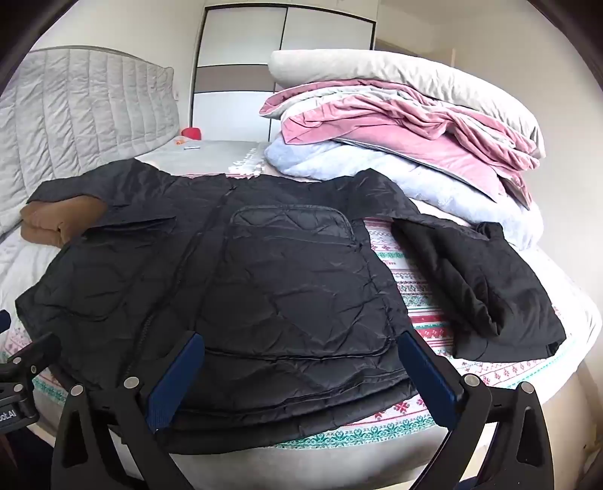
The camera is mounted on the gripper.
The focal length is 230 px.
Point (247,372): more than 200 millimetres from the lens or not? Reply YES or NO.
NO.
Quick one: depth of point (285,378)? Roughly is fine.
158 millimetres.
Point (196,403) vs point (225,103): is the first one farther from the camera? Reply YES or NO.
NO.
